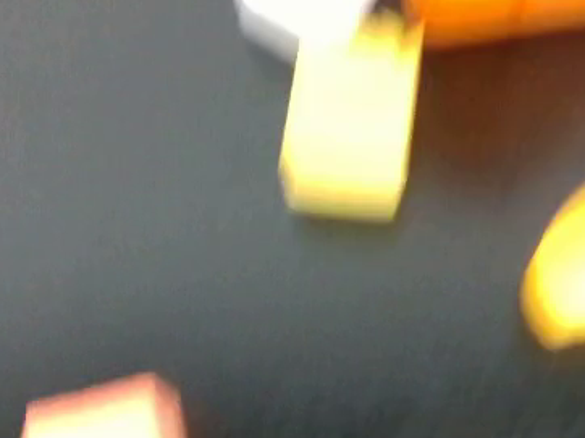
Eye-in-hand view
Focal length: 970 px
1. Estimate how far from the lens the surface at [367, 65] is. Measure in millimetres.
Around 305 mm.
2. Where along the depth axis is the surface at [238, 403], counting from the camera? Measure in millimetres.
Around 314 mm.
3. Estimate, in the real 3D scene, the distance from the surface at [367, 65] to the surface at [265, 155]. Measure in millimetres.
Around 54 mm.
